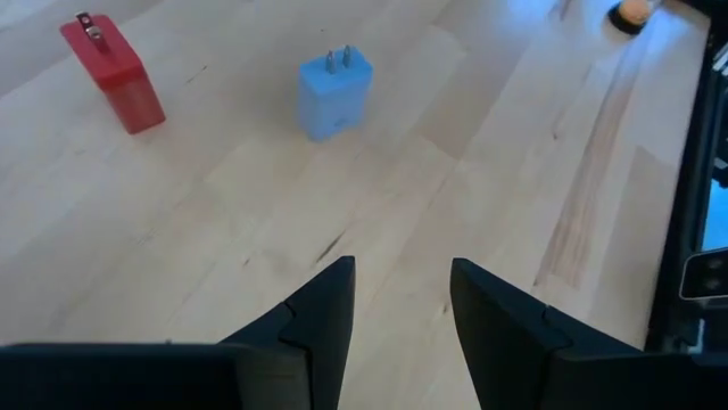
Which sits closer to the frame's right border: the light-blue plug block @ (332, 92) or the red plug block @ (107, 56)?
the light-blue plug block
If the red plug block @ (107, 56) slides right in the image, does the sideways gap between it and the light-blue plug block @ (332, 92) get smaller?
yes
